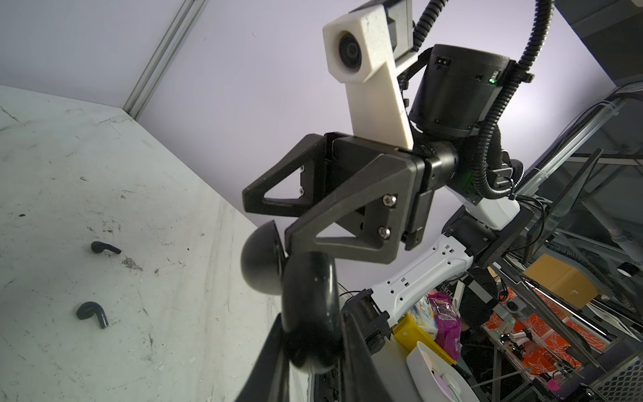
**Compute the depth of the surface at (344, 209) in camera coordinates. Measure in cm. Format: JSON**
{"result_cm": 12.4}

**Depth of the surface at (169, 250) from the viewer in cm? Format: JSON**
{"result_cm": 38.6}

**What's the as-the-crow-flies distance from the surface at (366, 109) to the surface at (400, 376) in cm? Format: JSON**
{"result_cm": 69.7}

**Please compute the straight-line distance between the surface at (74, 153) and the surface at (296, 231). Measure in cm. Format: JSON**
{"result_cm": 50.3}

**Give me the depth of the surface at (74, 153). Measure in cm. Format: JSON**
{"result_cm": 39.2}

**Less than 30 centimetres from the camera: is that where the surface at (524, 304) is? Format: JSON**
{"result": false}

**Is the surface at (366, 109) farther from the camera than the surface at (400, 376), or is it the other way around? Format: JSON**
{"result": "surface at (400, 376)"}

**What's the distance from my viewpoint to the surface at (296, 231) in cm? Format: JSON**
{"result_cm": 11.5}

